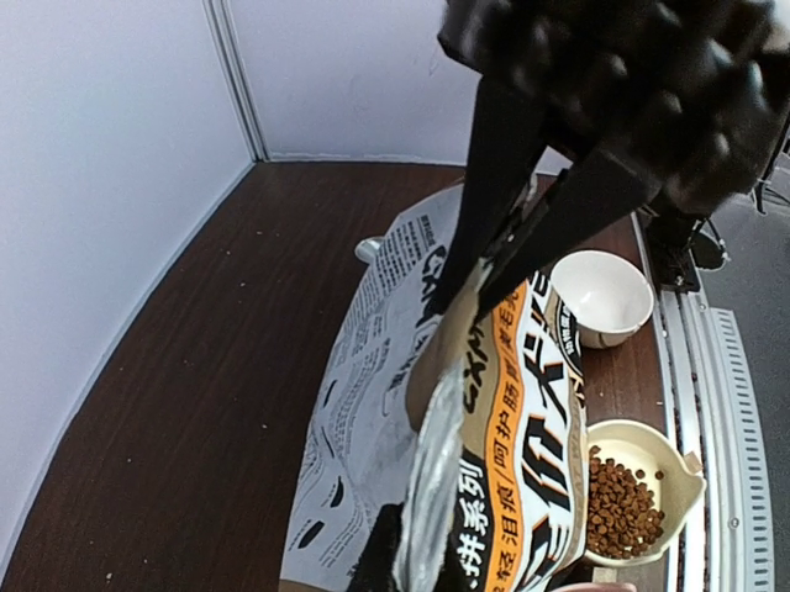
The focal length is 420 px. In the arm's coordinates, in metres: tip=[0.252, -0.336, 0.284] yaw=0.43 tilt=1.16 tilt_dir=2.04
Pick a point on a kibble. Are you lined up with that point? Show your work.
Kibble: at (623, 521)
Going straight down, the gripper lands at: (442, 588)
Offset right in the image ~ 0.151 m
Offset up in the image ~ 0.035 m
Image right, in the arm's axes = (cos(yaw), sin(yaw)) = (cos(0.43), sin(0.43)) = (0.909, 0.417)
Image up, in the arm's axes = (-sin(yaw), cos(yaw)) = (-0.417, 0.909)
Move = offset right * image right + offset up * image up = 0.151 * (0.909, 0.417) + 0.035 * (-0.417, 0.909) = (0.123, 0.095) m
New position = tip + move = (0.252, -0.336) + (0.123, 0.095) = (0.375, -0.241) m
Distance to move = sqrt(0.123**2 + 0.095**2) = 0.155 m
Lined up (within 0.02 m)? 0.155 >= 0.02, so no
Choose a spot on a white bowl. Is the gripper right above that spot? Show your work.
White bowl: at (605, 290)
Going straight down, the gripper lands at: (442, 588)
Offset right in the image ~ 0.205 m
Offset up in the image ~ 0.293 m
Image right, in the arm's axes = (cos(yaw), sin(yaw)) = (cos(0.43), sin(0.43)) = (0.909, 0.417)
Image up, in the arm's axes = (-sin(yaw), cos(yaw)) = (-0.417, 0.909)
Move = offset right * image right + offset up * image up = 0.205 * (0.909, 0.417) + 0.293 * (-0.417, 0.909) = (0.064, 0.352) m
New position = tip + move = (0.252, -0.336) + (0.064, 0.352) = (0.316, 0.016) m
Distance to move = sqrt(0.064**2 + 0.352**2) = 0.358 m
Lined up (within 0.02 m)? 0.358 >= 0.02, so no
